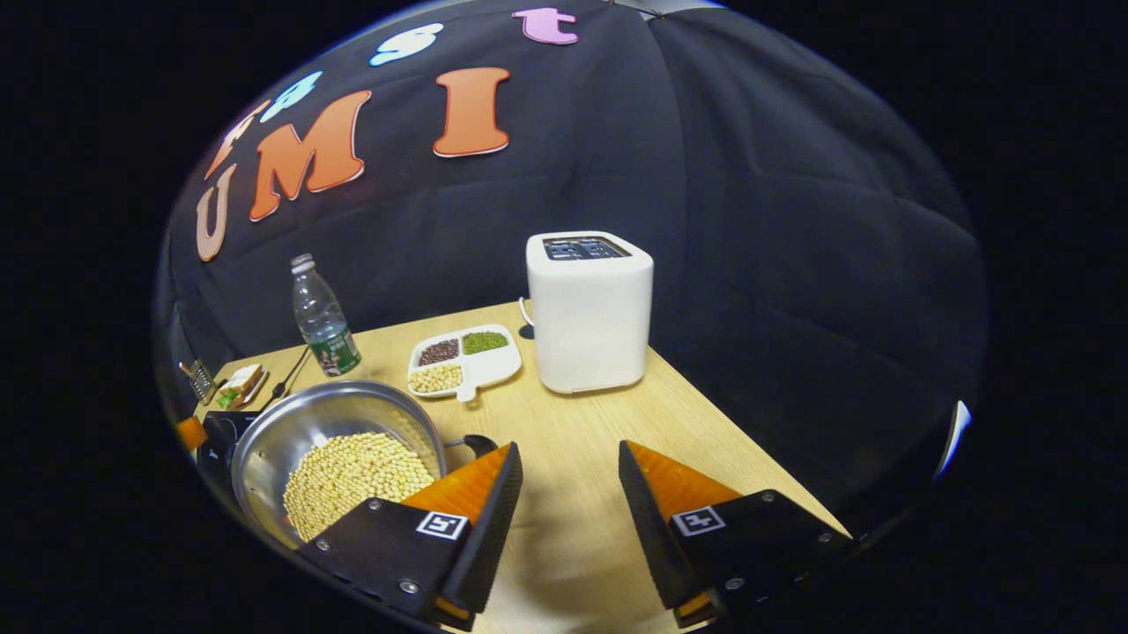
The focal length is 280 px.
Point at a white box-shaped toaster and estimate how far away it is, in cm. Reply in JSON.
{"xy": [589, 308], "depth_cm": 25.3}
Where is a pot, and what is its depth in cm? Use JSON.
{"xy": [335, 423], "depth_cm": 22.0}
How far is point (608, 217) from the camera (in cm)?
66.3
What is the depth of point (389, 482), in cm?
17.6
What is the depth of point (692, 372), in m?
0.736
